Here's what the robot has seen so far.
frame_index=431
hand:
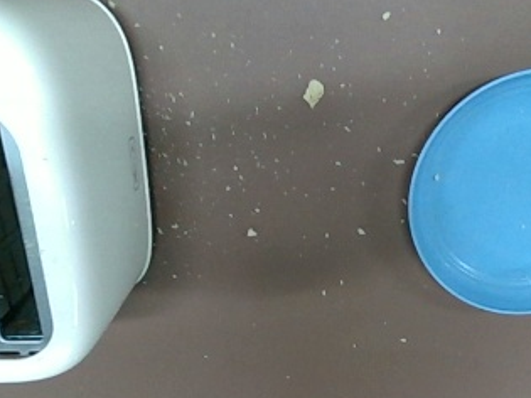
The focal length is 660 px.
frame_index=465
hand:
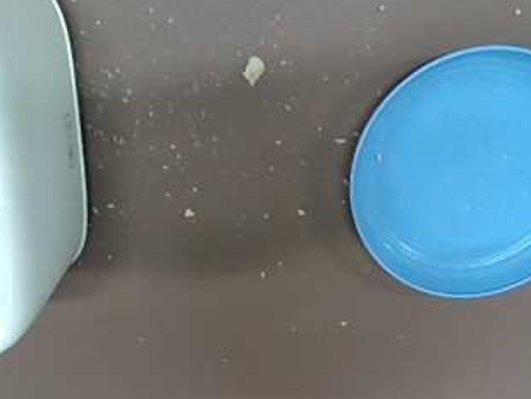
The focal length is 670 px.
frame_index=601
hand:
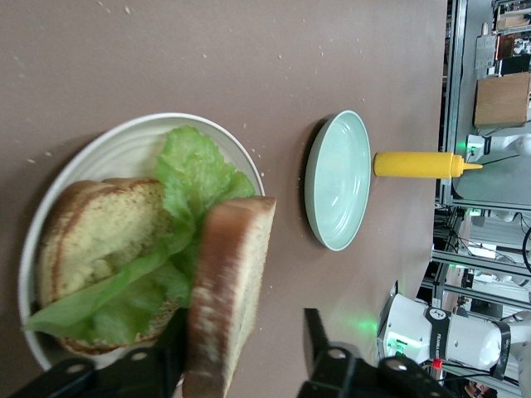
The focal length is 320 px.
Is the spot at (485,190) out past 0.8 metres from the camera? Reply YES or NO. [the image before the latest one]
NO
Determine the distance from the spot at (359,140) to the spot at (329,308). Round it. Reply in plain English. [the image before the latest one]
The direct distance between the spot at (359,140) and the spot at (329,308) works out to 0.15 metres.
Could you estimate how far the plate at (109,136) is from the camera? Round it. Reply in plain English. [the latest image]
From the look of it, the plate at (109,136) is 0.18 metres from the camera.
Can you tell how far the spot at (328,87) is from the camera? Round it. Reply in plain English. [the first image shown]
From the lens, the spot at (328,87) is about 0.50 metres away.
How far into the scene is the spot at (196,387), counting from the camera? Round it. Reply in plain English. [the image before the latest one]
The camera sees the spot at (196,387) at a depth of 0.59 metres.
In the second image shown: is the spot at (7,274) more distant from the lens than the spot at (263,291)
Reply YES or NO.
NO
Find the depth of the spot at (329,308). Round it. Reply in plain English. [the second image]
The distance from the camera to the spot at (329,308) comes out to 0.56 metres.
